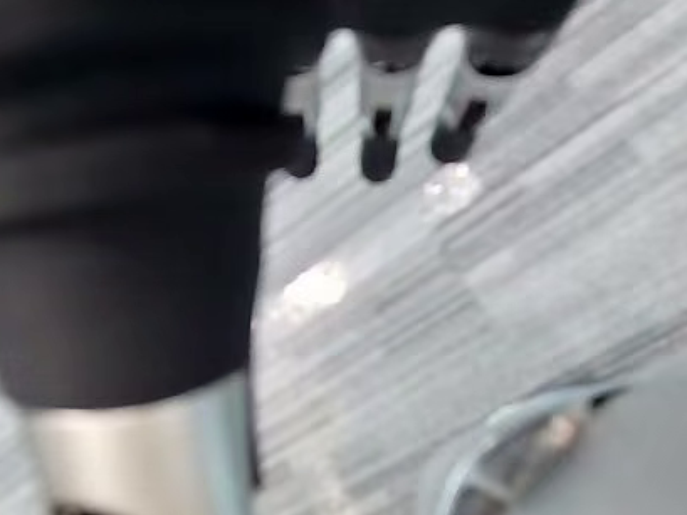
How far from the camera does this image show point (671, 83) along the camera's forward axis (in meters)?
0.554

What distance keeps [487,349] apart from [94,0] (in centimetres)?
56.7

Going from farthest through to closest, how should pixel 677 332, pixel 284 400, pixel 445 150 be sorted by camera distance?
1. pixel 284 400
2. pixel 677 332
3. pixel 445 150

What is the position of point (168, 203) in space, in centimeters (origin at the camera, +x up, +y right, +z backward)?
(0.5, -1.7, -4.7)

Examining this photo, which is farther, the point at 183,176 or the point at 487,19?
the point at 487,19

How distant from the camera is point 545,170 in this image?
578mm

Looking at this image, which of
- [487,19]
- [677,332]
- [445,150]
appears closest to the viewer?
[487,19]

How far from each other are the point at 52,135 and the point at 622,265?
0.577 metres

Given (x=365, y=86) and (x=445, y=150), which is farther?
(x=445, y=150)

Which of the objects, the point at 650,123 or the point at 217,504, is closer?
the point at 217,504

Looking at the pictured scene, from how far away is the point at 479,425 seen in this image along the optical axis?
55.3 cm

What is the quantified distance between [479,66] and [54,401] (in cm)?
11.9

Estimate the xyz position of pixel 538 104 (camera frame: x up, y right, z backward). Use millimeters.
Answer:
(168, 213, -594)

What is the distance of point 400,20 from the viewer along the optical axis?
0.258 ft

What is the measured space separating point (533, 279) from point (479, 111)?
0.432 m

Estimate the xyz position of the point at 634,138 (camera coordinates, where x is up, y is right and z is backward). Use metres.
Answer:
(0.121, 0.294, -0.554)

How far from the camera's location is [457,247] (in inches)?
23.47

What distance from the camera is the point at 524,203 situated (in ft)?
1.896

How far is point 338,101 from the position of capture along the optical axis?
68.6 centimetres

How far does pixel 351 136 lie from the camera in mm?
670

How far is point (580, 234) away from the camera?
1.814 ft

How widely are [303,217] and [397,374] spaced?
0.240m

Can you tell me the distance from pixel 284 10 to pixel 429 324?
561 mm
